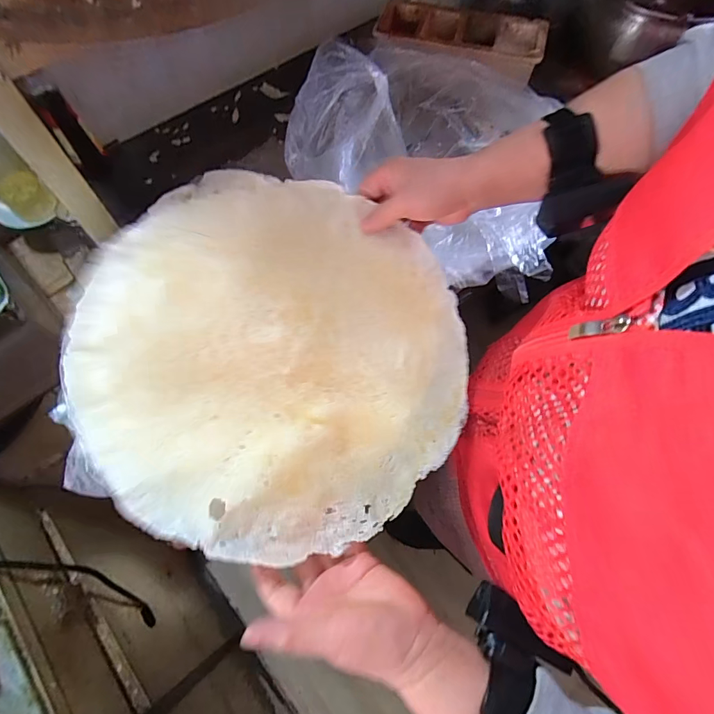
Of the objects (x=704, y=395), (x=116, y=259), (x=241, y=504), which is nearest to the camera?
(x=704, y=395)

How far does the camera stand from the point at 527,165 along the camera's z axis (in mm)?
336

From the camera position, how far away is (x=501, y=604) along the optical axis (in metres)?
0.29

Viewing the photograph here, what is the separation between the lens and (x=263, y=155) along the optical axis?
712 mm

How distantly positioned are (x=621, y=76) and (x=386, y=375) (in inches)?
12.31

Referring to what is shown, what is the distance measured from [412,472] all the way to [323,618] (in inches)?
5.45

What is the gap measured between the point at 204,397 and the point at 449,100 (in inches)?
26.04

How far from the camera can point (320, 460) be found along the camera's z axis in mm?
352

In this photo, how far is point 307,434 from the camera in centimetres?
35.8

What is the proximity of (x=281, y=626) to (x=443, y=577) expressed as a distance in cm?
93.7

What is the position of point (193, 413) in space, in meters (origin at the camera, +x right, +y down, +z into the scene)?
(-0.146, 0.050, 0.361)

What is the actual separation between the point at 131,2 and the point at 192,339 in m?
0.25

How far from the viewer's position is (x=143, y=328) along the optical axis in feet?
1.20

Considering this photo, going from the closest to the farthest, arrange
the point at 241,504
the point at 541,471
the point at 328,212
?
1. the point at 541,471
2. the point at 241,504
3. the point at 328,212

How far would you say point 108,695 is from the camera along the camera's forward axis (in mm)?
543

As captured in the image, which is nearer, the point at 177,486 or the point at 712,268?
the point at 712,268

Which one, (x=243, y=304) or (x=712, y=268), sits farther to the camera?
(x=243, y=304)

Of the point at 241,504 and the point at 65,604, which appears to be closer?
the point at 241,504

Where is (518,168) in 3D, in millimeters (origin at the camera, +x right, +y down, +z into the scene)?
(136, -159, 338)

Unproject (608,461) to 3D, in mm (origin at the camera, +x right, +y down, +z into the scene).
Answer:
(111, 46, 177)

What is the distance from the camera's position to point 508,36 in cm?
74.9

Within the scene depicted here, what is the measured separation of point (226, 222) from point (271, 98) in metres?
0.51

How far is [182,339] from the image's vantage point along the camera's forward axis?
373mm
